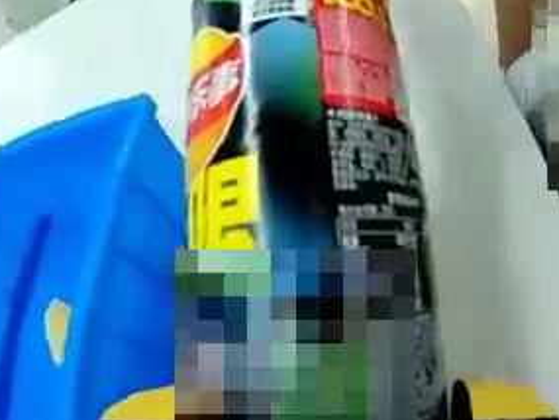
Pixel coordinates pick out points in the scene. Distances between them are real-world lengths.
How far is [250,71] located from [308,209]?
38mm

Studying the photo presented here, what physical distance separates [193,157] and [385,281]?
0.056 meters

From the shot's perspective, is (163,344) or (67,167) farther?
(67,167)

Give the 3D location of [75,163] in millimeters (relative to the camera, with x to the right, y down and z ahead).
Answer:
(-127, -27, 233)

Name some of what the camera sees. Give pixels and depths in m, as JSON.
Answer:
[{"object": "white counter", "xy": [512, 242], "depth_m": 0.170}]

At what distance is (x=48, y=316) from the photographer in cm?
22.7

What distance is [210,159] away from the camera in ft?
0.317

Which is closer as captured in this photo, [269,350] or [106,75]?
[269,350]

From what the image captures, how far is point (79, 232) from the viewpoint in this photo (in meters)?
0.265

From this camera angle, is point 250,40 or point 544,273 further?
point 544,273

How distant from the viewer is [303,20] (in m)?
0.097

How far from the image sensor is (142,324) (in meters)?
0.171

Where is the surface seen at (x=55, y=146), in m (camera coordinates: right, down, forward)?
(-0.136, -0.036, 0.222)

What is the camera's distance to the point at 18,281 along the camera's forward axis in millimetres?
255

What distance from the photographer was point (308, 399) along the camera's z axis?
0.075 metres

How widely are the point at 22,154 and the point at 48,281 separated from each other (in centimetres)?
8.6

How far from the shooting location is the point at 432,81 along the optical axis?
9.48 inches
